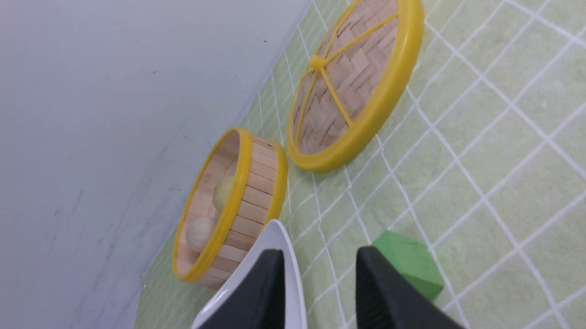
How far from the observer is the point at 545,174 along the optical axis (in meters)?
0.23

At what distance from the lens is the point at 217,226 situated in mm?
492

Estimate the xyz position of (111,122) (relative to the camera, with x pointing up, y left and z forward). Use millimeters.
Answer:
(101, 383, 840)

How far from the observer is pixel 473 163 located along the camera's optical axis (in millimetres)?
279

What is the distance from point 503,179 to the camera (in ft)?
0.83

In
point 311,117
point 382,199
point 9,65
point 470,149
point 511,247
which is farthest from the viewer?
point 9,65

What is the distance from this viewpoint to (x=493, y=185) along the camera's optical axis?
0.26 m

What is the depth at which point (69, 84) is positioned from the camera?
782mm

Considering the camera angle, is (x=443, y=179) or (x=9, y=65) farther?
(x=9, y=65)

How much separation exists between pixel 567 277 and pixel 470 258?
58 mm

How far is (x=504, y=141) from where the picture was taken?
26.4cm

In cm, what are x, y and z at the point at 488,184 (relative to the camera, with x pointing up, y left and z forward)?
(-0.8, -11.7, 26.3)

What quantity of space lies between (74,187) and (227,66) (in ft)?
1.48

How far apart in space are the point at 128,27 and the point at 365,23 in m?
0.48

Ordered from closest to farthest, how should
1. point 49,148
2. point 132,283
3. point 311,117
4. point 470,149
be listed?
point 470,149 < point 311,117 < point 49,148 < point 132,283

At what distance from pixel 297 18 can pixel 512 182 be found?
23.63 inches

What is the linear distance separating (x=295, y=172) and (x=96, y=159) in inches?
22.38

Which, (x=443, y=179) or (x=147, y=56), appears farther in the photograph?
(x=147, y=56)

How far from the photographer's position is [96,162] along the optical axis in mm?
893

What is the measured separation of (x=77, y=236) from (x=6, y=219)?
15.3cm

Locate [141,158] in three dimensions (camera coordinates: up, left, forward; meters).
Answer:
(0.029, 0.347, 0.903)

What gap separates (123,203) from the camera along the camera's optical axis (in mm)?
971

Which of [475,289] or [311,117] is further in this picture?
[311,117]
